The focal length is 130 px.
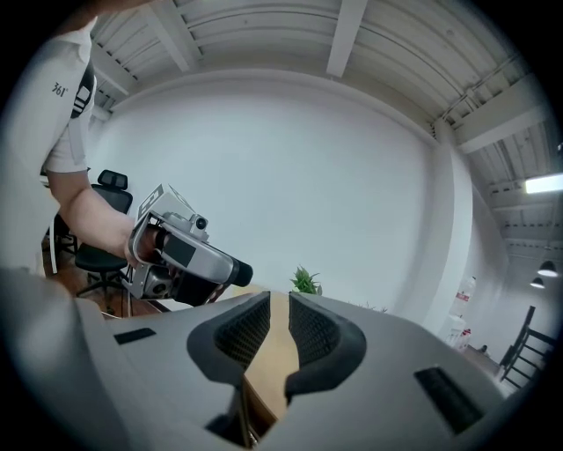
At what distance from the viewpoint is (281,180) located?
0.893 m

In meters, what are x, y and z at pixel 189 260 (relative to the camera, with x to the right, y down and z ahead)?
(-0.075, 0.028, 0.097)

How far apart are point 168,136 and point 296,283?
1.693m

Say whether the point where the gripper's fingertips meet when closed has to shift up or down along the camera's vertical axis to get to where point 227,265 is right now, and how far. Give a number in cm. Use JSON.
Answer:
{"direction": "up", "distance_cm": 2.3}

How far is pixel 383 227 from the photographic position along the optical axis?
86.8 cm

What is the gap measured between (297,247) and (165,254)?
0.835 m

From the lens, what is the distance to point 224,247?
0.913m

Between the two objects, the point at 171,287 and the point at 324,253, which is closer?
the point at 171,287

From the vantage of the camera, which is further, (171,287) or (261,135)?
(261,135)

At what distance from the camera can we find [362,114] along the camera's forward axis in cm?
86.2

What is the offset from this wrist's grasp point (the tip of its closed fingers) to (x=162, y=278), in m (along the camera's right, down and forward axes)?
(-0.133, 0.009, 0.015)

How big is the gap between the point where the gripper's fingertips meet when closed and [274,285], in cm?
87.6

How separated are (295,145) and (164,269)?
1031 mm

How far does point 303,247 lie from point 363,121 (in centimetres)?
121.0

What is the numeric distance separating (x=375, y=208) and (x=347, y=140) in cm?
57.1

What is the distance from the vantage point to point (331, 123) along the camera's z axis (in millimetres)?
874

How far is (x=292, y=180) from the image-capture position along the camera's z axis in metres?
0.890

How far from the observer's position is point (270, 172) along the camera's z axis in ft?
2.938

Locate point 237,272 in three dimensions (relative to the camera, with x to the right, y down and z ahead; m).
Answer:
(-0.036, 0.039, 0.107)

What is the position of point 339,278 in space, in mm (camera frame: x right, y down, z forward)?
(434, 377, 884)

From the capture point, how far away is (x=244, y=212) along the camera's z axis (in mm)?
905

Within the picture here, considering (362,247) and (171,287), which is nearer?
(171,287)

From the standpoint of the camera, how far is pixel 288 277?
897 mm

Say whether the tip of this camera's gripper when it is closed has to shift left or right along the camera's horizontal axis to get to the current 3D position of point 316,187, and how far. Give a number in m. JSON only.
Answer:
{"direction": "right", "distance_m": 0.263}

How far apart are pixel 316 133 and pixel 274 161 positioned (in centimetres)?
40.5
